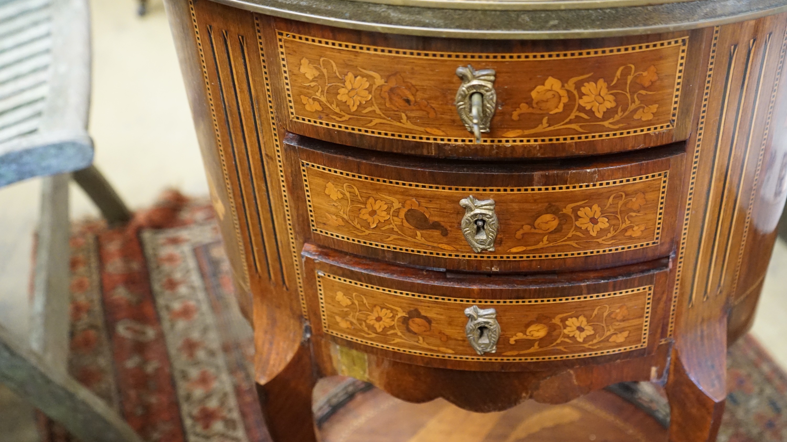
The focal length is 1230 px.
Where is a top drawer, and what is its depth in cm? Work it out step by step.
Location: (521, 87)
Opposite edges: (272, 77), (693, 95)
Size in pixels = sqrt((693 - 272)^2 + (95 - 77)^2) = 421 px
Real size ≈ 26.0 cm
Depth = focal length * real size / size in pixels = 1230 * 26.0 / 421 = 76.0 cm
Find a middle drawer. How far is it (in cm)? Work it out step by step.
Location: (487, 207)
Opposite edges: (293, 199), (679, 215)
Size in pixels = sqrt((679 - 293)^2 + (215 - 199)^2) = 386 px
Real size ≈ 25.4 cm
Depth = focal length * real size / size in pixels = 1230 * 25.4 / 386 = 80.9 cm
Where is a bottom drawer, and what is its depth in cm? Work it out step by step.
Location: (484, 312)
Opposite edges: (306, 304), (662, 317)
Size in pixels = sqrt((662 - 306)^2 + (317 - 304)^2) = 356 px
Real size ≈ 24.9 cm
Depth = focal length * real size / size in pixels = 1230 * 24.9 / 356 = 86.0 cm
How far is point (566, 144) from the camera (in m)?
0.767
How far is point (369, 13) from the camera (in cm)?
72.0
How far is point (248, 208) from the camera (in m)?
0.879
